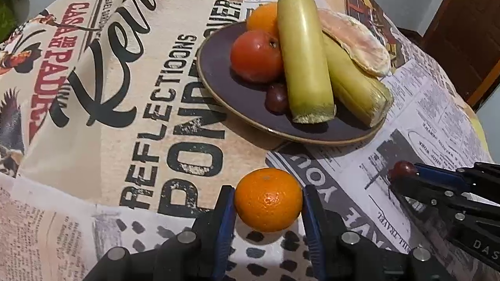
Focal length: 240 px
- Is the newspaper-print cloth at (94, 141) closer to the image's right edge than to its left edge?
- no
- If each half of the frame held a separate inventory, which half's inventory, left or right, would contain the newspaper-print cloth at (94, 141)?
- left
